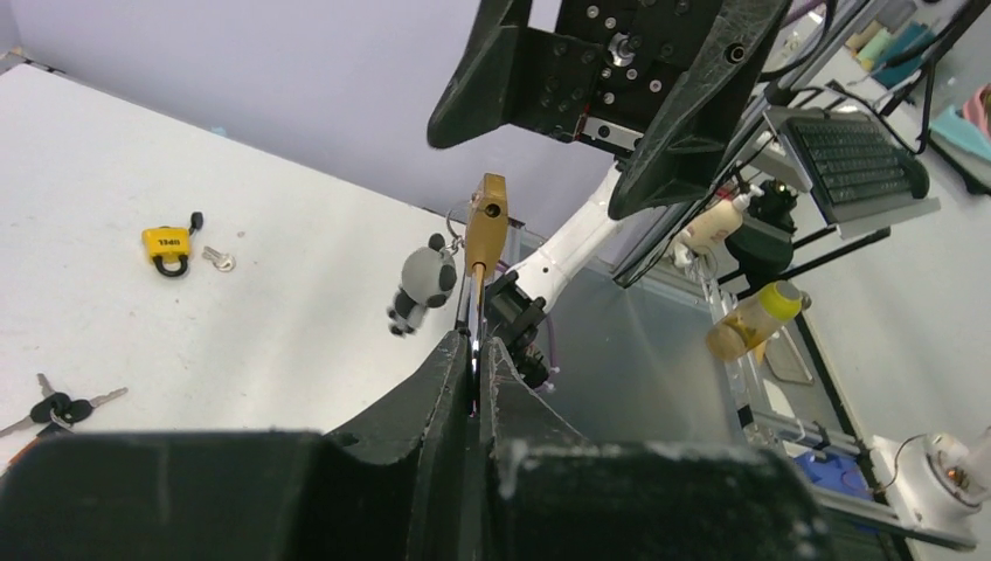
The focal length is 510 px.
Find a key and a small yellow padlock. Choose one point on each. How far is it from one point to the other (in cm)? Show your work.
Key: pixel (77, 414), depth ≈ 48.0 cm
Small yellow padlock: pixel (166, 240), depth ≈ 60.7 cm
Gap in the image plane ≈ 17.9 cm
Depth gap = 60.7 - 48.0 = 12.7 cm
Total distance = √(gap in the image plane² + depth gap²) = √(17.9² + 12.7²) = 21.9 cm
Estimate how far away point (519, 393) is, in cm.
9.7
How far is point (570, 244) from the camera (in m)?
0.597
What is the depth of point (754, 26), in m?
0.188
